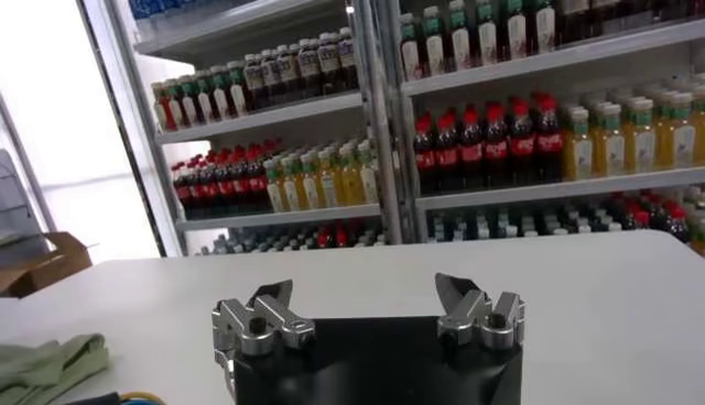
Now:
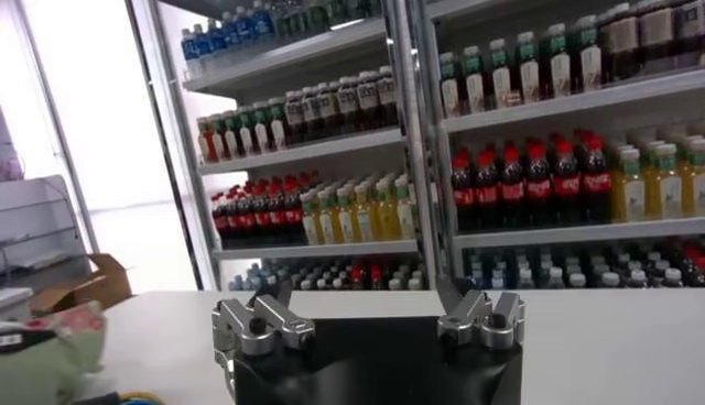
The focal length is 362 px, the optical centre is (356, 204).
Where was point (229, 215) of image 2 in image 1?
[191, 184]
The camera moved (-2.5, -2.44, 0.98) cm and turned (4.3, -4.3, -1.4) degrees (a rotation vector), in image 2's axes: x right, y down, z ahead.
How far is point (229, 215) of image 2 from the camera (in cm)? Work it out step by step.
Same point in image 1: (191, 184)
Lens distortion: small
With the camera's turn undone = (191, 184) rotated by (-4.3, 4.3, 1.4) degrees = (223, 208)
Shift in y = 208 - 215 = -7 px, too small to triangulate
Depth by eye ≈ 135.3 cm
